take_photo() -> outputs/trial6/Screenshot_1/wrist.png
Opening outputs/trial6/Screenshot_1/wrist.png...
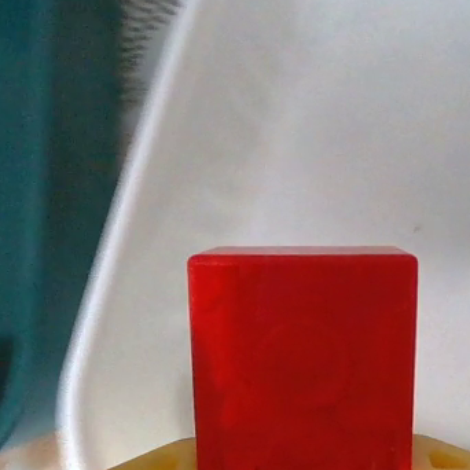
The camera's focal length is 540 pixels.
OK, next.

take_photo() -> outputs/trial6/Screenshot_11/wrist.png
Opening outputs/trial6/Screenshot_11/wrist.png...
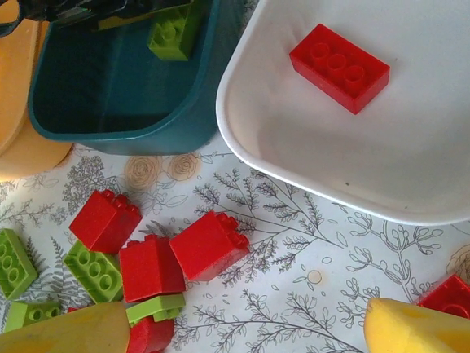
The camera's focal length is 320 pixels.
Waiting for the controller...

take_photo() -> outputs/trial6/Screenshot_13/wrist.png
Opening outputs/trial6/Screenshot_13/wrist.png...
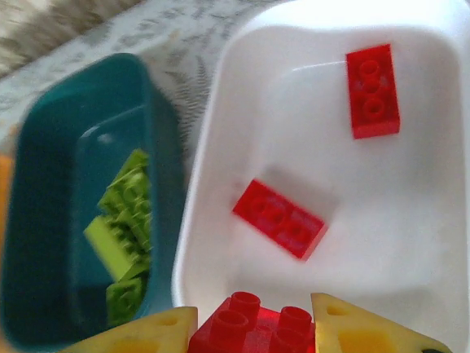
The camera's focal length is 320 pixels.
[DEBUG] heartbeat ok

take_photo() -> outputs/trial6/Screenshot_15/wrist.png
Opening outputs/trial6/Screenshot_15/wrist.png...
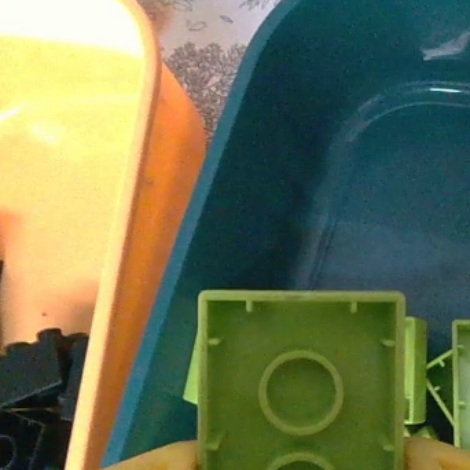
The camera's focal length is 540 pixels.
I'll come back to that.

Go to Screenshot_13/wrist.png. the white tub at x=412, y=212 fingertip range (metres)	0.17
